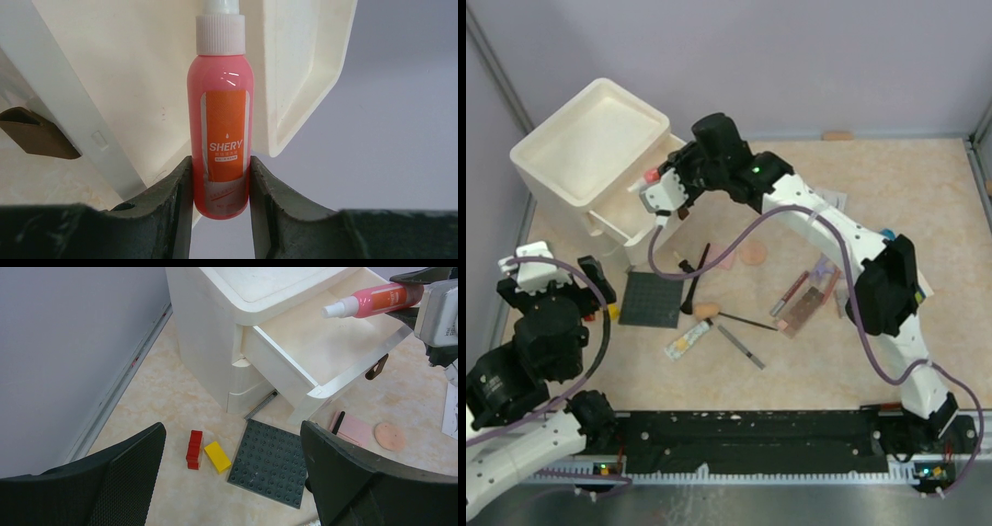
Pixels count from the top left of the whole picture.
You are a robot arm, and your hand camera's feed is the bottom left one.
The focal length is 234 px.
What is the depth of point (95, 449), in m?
0.415
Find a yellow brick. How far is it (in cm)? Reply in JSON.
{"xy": [217, 456], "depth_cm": 40.0}
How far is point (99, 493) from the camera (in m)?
0.075
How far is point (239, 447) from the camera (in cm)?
43.6
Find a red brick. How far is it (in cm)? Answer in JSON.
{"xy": [194, 449], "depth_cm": 36.1}
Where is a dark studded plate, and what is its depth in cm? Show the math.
Position in the image: (275, 461)
Endpoints: (262, 495), (285, 431)
Size in pixels = sqrt((285 - 262)**2 + (495 - 431)**2) = 68 px
Real size ~ 12.5 cm
Distance from the camera = focal length * real size / size in pixels = 234 * 12.5 / 68 = 43.0 cm
